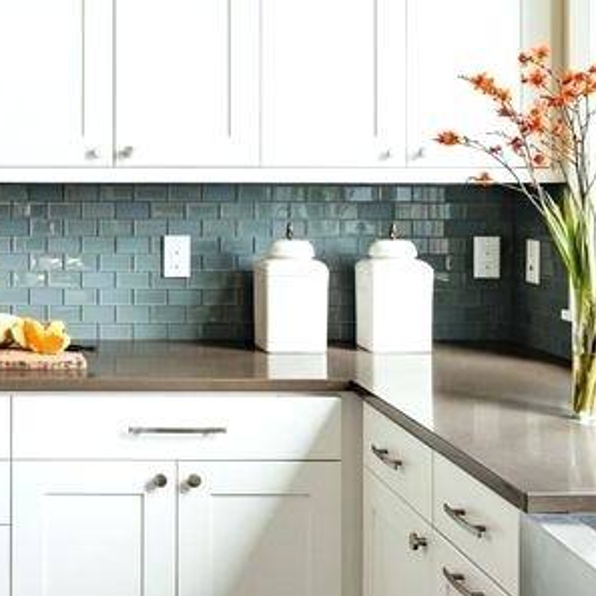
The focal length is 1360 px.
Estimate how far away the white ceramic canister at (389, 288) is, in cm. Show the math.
Edge pixels: (394, 236), (394, 354)
Physical size ≈ 29.4 cm
Size in the image = 354 - 236 = 118 px
Depth = focal length × physical size / size in the image = 1360 × 29.4 / 118 = 338.8 cm
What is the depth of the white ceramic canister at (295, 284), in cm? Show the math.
Edge pixels: (288, 227), (287, 354)
Physical size ≈ 31.4 cm
Size in the image = √((288 - 287)² + (354 - 227)²) = 127 px
Depth = focal length × physical size / size in the image = 1360 × 31.4 / 127 = 336.3 cm
